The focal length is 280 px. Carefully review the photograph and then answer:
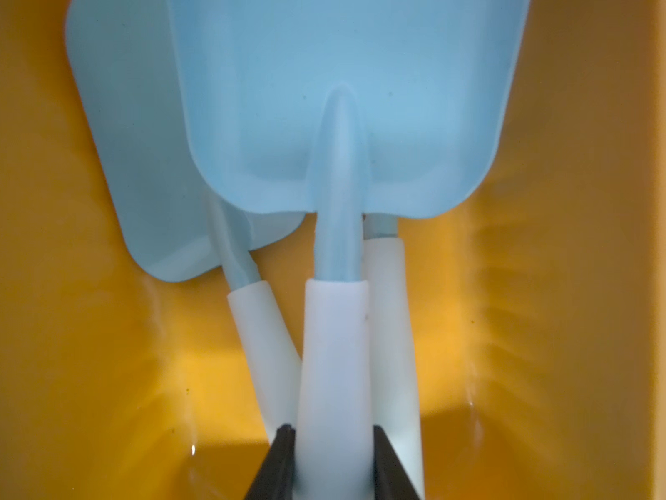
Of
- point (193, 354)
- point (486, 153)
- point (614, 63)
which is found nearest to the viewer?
point (614, 63)

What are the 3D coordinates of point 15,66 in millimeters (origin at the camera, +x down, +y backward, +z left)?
(-48, -80, 89)

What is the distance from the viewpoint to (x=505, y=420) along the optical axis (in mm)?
114

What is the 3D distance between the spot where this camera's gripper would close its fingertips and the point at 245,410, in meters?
0.049

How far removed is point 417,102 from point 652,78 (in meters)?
0.049

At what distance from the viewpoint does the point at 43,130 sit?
86 mm

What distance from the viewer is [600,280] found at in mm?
75

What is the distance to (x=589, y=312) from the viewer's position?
0.078 meters

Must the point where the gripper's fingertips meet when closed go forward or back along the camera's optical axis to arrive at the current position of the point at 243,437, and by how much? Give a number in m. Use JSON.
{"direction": "forward", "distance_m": 0.030}

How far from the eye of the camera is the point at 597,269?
76 mm

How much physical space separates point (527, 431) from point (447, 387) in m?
0.031

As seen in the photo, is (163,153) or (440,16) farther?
(163,153)

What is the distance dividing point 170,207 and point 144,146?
0.022 metres

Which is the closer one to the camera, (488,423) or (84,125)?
(84,125)

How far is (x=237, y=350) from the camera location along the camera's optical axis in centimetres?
11.9

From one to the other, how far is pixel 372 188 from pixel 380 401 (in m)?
0.067

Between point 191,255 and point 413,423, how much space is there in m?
0.103

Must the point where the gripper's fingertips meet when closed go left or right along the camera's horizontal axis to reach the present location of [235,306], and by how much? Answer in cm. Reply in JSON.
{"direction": "left", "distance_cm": 3.6}

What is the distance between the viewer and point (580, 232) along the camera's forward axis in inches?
3.13

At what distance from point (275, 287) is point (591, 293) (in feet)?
0.343

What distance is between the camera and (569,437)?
0.087 meters

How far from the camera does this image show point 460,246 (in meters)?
0.121

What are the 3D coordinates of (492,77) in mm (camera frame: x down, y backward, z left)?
(-47, -87, -47)

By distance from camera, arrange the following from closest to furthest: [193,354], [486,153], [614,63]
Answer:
[614,63]
[486,153]
[193,354]

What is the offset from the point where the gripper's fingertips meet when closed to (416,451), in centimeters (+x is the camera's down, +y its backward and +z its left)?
(1.1, -0.5, -3.2)

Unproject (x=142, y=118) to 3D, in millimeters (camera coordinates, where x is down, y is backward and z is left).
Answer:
(-44, -103, 70)

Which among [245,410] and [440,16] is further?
[245,410]
